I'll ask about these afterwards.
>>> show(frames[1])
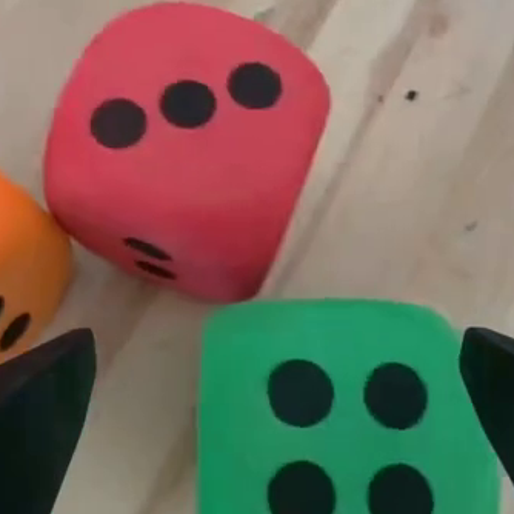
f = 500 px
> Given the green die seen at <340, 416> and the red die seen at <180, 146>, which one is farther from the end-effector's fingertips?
red die
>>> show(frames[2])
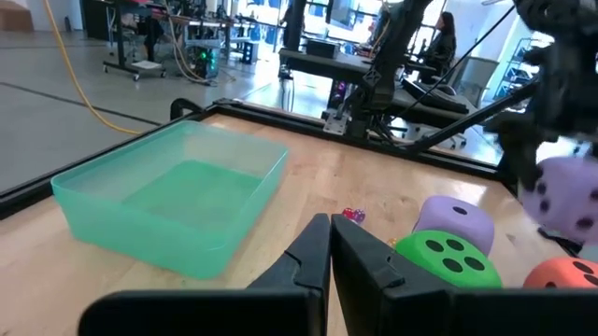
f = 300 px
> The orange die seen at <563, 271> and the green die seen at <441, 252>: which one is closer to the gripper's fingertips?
green die
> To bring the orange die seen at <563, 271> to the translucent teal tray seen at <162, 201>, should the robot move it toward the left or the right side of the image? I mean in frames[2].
left
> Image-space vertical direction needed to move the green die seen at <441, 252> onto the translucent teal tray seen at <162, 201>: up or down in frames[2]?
up
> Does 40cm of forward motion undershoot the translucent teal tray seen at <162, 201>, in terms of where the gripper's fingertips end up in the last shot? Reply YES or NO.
NO
